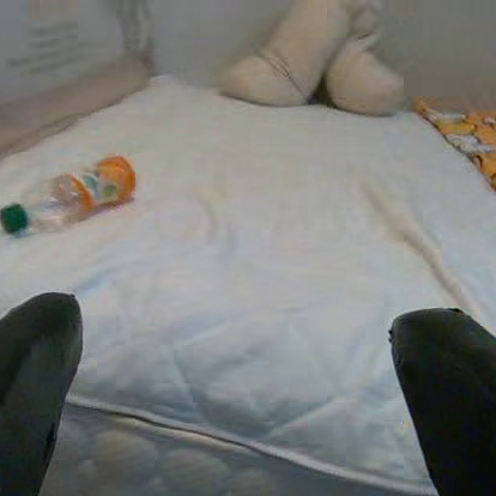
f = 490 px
If the camera pans left, will the bottle at pixel (61,200) drift toward the middle of the frame?
(a) yes
(b) no
a
If this photo were printed as a transparency, would the bottle at pixel (61,200) appear on the left or right when viewed face-down?
(a) right
(b) left
a
